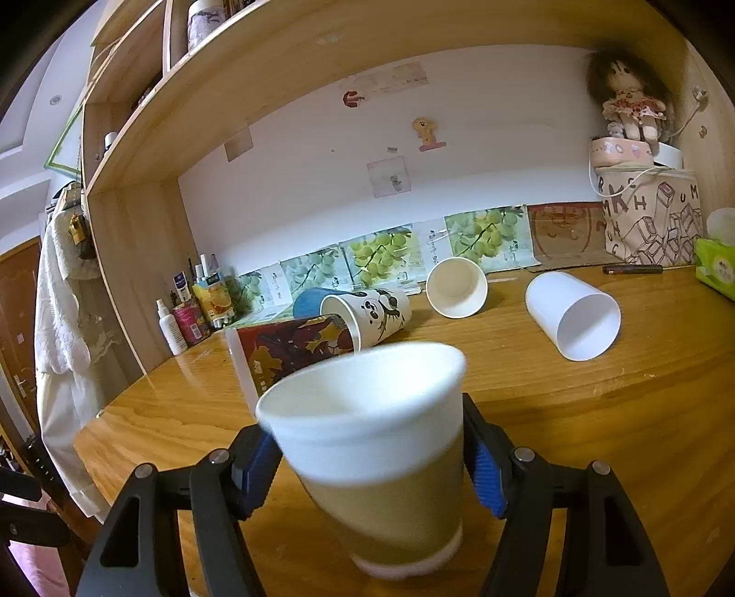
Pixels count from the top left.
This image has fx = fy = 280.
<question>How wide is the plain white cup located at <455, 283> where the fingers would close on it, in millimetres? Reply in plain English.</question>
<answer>A gripper closing on the plain white cup located at <455, 283> needs an opening of about 71 mm.</answer>
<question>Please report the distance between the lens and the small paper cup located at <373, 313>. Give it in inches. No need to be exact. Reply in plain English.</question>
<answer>From the lens, the small paper cup located at <373, 313> is about 11 in away.</answer>
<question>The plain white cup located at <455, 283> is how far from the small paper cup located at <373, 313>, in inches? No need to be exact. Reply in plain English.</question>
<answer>The distance separating the small paper cup located at <373, 313> and the plain white cup located at <455, 283> is roughly 4 in.</answer>
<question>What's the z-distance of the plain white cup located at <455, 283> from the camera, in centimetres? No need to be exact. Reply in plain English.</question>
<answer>From the viewpoint of this photo, the plain white cup located at <455, 283> is 31 cm away.</answer>
